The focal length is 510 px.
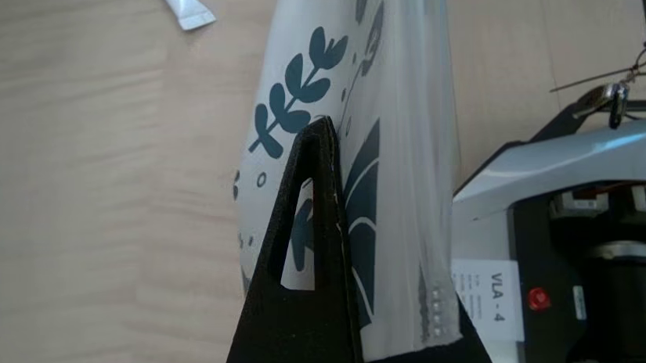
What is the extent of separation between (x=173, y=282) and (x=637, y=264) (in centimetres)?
71.2

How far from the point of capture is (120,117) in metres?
0.259

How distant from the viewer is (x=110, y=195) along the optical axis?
0.802ft

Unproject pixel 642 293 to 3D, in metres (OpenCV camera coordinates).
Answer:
(0.428, 0.150, 0.716)

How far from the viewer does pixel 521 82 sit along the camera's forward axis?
108.2cm

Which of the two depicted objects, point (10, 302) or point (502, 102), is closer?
point (10, 302)

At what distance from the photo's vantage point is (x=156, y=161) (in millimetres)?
248

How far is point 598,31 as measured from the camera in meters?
1.108

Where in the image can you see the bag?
[368,69]

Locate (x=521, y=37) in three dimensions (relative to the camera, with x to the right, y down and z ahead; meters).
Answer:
(0.431, -0.314, 1.116)

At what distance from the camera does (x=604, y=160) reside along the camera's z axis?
745 millimetres

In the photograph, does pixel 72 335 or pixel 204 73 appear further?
pixel 204 73

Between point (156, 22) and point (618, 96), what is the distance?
17.82 inches

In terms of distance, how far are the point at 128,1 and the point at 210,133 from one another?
0.104m

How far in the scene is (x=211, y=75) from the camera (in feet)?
0.849

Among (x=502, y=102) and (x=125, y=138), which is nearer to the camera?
(x=125, y=138)

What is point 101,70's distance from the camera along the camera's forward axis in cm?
27.0

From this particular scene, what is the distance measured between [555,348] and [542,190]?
0.697 ft
